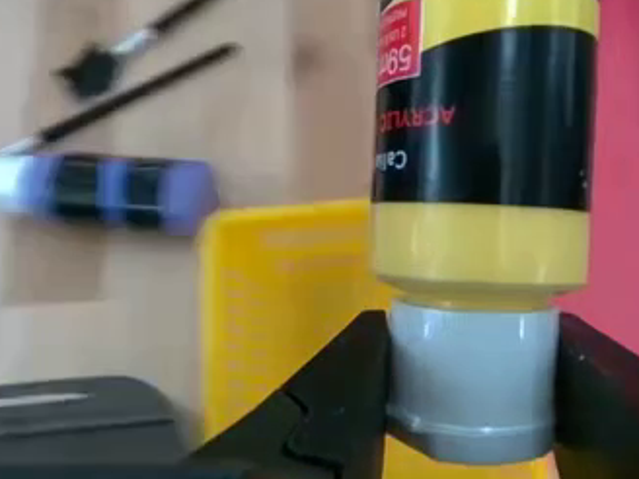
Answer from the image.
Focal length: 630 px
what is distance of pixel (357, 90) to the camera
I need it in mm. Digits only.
318
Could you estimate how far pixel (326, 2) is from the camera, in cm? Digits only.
33.6
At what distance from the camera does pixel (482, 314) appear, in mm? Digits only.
85
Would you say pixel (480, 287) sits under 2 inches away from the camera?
no
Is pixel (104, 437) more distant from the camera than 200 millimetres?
yes
